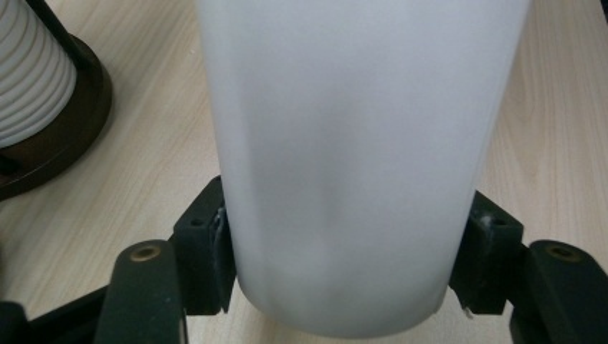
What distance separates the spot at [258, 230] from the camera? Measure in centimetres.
6 centimetres

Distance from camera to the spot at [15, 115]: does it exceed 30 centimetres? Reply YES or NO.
NO

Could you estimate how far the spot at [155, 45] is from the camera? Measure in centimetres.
19 centimetres

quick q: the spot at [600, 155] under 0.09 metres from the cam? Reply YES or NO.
NO

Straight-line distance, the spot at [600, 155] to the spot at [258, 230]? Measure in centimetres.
22 centimetres

